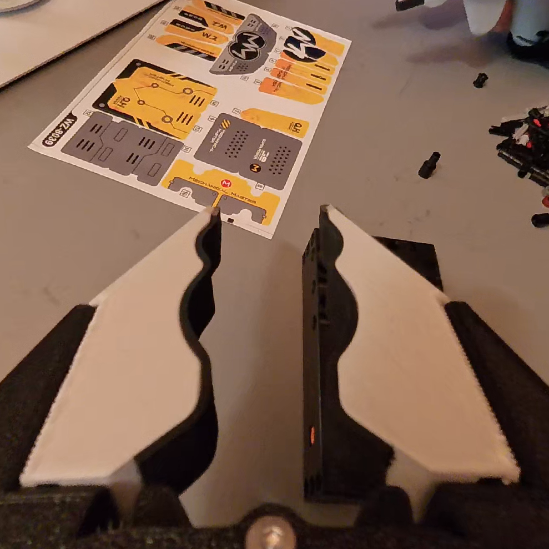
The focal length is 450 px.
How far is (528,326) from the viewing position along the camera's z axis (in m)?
0.219

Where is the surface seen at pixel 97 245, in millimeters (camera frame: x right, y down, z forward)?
(-79, -14, 199)

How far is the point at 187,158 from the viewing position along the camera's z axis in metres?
0.235

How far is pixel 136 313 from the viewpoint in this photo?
0.300ft

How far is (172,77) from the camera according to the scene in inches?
10.45

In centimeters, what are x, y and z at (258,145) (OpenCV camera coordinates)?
(-0.9, -7.3, 24.9)

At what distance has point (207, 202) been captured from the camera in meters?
0.223

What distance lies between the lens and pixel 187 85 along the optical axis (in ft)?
0.867

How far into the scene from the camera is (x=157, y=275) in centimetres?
10.2

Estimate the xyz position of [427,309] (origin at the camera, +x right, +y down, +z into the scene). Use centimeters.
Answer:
(3.2, 0.7, 9.3)

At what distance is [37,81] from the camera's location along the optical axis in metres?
0.243

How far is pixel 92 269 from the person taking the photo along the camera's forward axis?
0.633 ft
